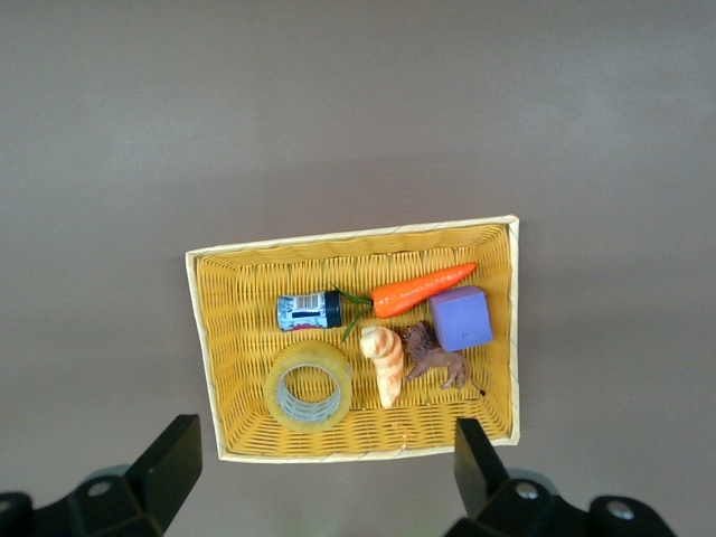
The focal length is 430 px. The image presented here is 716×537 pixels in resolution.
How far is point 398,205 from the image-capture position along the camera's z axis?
0.553 meters

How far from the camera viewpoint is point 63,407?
60.4 cm

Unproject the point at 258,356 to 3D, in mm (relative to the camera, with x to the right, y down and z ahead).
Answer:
(-138, 117, 587)

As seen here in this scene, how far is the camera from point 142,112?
535 mm

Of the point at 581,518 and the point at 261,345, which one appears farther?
the point at 261,345

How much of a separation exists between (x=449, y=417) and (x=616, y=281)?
28.5 cm

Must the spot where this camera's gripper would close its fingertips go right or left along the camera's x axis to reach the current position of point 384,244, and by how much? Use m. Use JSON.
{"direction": "right", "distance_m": 0.039}

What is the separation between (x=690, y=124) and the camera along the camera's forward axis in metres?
0.532

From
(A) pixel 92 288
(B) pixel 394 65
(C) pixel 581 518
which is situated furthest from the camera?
(A) pixel 92 288

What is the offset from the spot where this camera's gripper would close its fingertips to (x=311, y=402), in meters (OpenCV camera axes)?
(-0.057, 0.123, 0.434)

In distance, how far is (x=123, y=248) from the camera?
565mm

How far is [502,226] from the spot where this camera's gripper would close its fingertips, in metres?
0.396

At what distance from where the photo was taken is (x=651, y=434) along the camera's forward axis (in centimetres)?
60.3

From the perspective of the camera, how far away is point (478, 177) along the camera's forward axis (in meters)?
0.546

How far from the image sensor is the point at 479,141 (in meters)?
0.538

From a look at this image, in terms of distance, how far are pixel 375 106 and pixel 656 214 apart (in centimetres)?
38.4

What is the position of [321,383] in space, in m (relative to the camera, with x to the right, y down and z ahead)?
(-0.054, 0.155, 0.593)

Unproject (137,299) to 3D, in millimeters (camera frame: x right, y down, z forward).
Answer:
(-300, 39, 577)

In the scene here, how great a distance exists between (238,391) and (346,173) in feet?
1.057

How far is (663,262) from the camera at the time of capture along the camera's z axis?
56.2 centimetres

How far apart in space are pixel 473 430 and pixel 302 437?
0.484 metres

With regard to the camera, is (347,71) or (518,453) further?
(518,453)

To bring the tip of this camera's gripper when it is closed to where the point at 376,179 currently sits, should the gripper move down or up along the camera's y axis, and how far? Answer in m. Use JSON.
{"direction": "up", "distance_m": 0.174}

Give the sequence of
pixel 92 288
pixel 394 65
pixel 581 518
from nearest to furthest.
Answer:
pixel 581 518, pixel 394 65, pixel 92 288

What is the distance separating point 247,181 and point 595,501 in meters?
0.518

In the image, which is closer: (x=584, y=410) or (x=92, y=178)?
(x=92, y=178)

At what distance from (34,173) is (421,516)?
70.4cm
